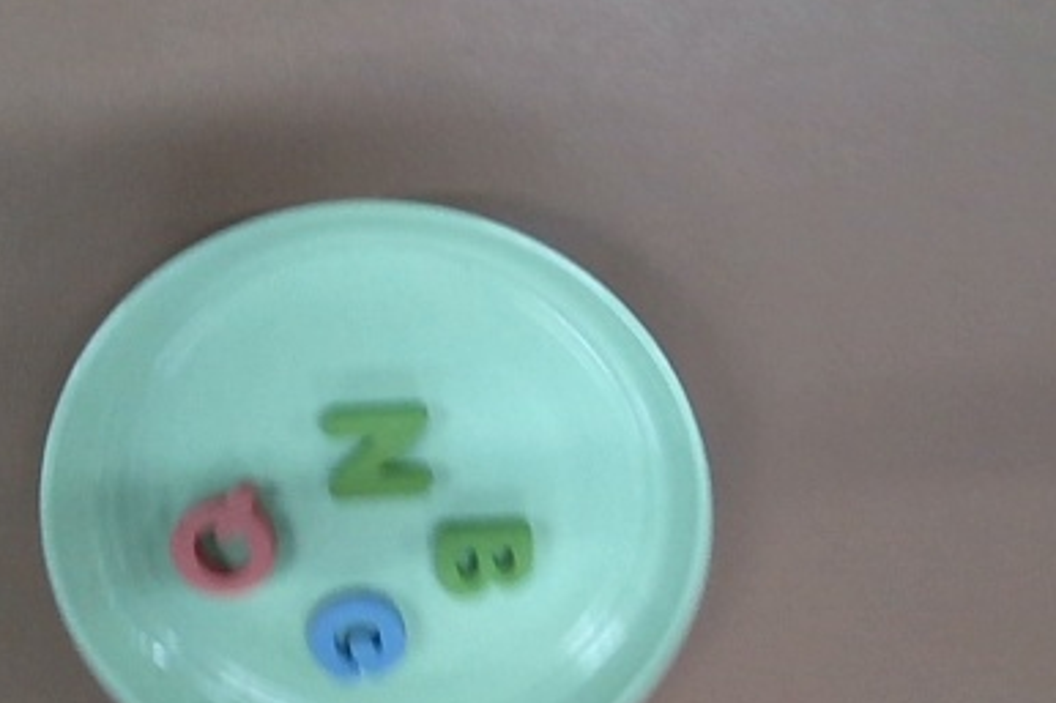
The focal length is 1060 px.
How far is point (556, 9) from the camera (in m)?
0.292
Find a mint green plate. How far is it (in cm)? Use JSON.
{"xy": [357, 307], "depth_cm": 31.2}
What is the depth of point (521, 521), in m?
0.340
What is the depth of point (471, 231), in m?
0.291
